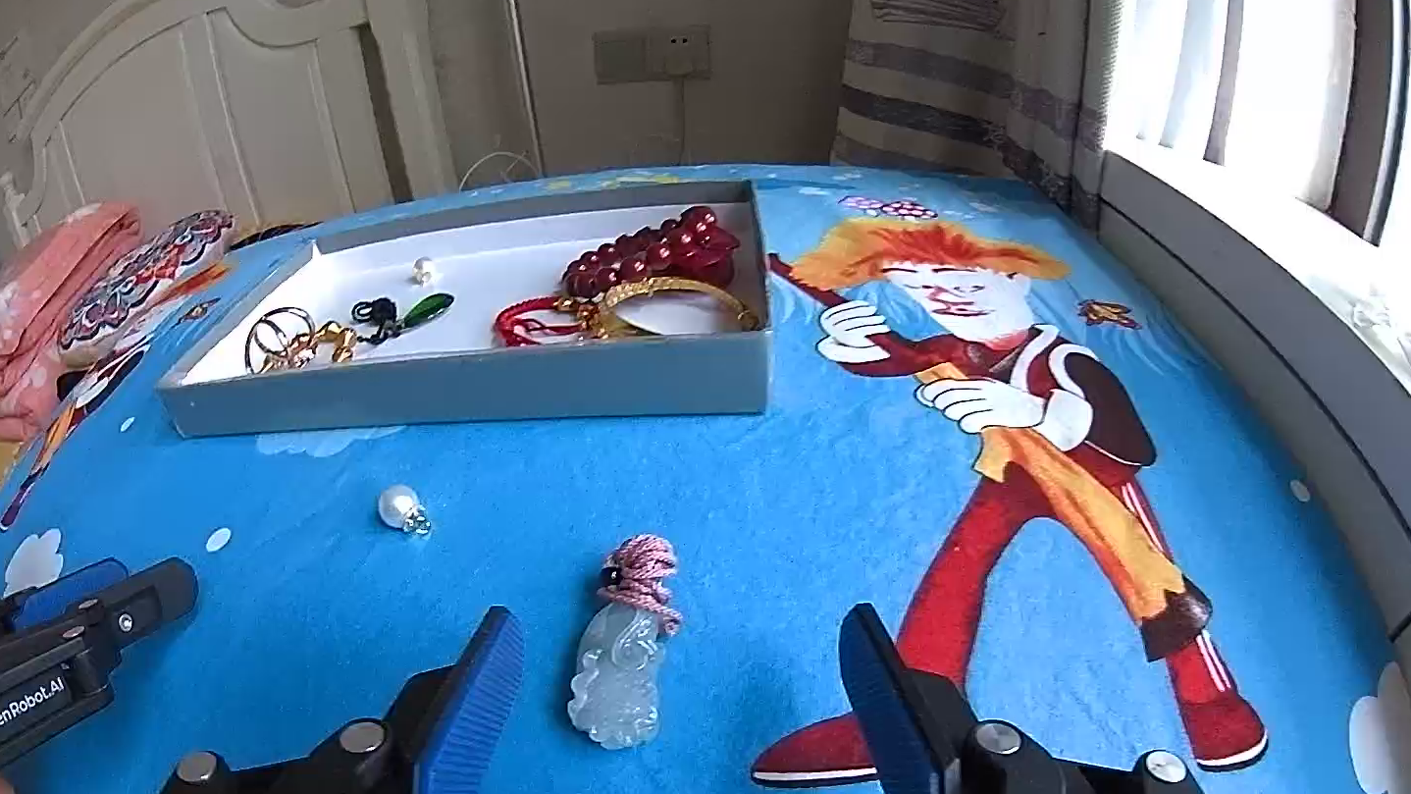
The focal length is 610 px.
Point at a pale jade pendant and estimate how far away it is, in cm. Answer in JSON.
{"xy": [617, 685], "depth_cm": 13.1}
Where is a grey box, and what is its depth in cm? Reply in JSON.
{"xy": [482, 390], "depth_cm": 20.6}
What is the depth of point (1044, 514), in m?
0.168
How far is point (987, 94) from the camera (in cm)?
48.6
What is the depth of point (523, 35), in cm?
69.1
